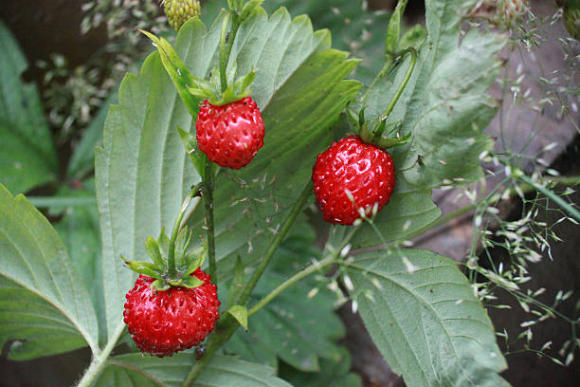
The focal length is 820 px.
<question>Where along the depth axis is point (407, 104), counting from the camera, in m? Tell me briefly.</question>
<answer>Measured from the camera, point (407, 104) is 0.117 m away.</answer>
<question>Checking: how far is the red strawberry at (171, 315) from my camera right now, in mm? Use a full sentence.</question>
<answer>The distance from the camera to the red strawberry at (171, 315) is 114 mm.</answer>
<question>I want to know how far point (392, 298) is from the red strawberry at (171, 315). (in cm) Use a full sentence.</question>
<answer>In the real scene, point (392, 298) and the red strawberry at (171, 315) are separated by 3.3 cm, point to point.</answer>
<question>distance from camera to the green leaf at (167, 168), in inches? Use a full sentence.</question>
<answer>From the viewpoint of this photo, the green leaf at (167, 168) is 5.2 in away.</answer>
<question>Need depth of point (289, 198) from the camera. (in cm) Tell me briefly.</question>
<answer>The range from the camera to point (289, 198) is 13.3 cm.</answer>
